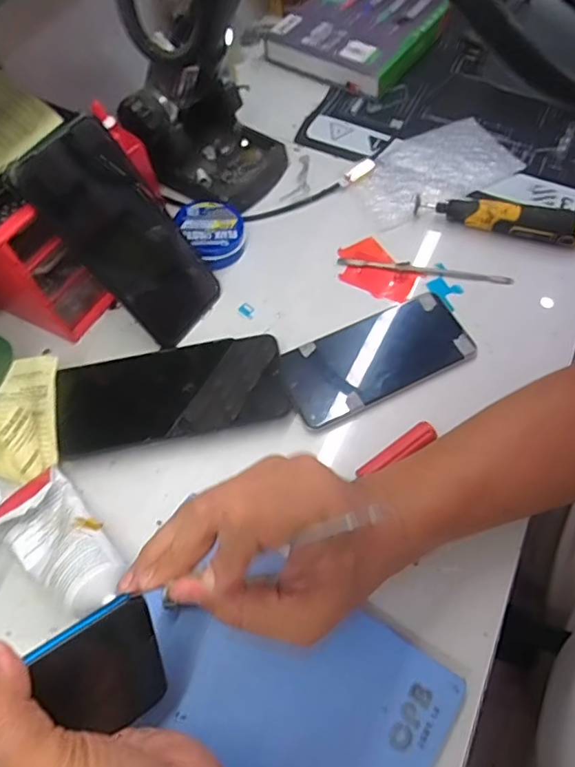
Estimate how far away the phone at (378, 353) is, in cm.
44.6
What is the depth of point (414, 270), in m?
0.50
